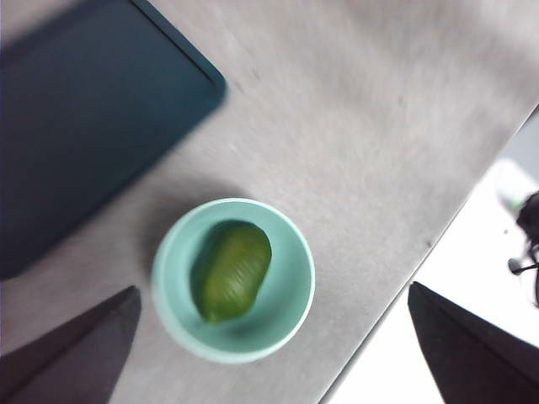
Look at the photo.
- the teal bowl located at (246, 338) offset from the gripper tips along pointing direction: 135 millimetres.
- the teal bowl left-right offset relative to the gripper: Left 24 millimetres.
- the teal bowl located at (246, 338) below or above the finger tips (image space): Below.
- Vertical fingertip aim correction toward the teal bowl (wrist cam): Down.
